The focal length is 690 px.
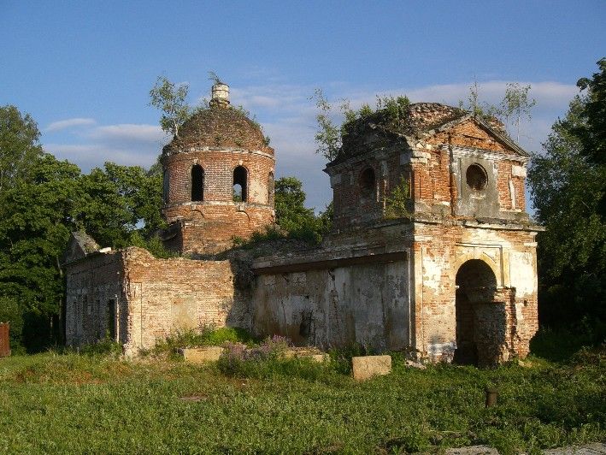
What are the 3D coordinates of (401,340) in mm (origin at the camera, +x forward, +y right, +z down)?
(14337, 2049, 2360)

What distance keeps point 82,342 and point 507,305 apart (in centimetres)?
1403

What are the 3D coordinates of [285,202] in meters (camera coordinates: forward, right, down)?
(32.37, -0.84, -1.19)

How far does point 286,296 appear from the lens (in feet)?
59.7

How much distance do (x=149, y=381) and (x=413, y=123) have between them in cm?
790

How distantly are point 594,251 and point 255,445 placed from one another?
15.1 metres

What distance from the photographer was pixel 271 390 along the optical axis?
477 inches

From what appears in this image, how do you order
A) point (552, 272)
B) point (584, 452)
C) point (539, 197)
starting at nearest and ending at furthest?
point (584, 452), point (552, 272), point (539, 197)

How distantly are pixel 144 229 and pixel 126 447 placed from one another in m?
18.4

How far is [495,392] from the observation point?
9705 millimetres

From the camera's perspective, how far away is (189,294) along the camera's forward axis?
736 inches

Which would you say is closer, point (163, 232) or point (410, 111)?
point (410, 111)

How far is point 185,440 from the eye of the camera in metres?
7.98

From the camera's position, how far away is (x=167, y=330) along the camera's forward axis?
59.9 ft

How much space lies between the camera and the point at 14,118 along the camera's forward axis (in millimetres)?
34272

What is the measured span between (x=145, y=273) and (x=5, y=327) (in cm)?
913

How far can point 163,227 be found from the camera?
2242 centimetres

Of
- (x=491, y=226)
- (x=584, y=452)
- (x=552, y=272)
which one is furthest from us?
(x=552, y=272)

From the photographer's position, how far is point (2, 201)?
28805 mm

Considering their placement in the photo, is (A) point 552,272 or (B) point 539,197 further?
(B) point 539,197

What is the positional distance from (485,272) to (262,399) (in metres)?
7.36

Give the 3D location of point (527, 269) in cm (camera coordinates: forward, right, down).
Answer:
(1603, 524, 99)
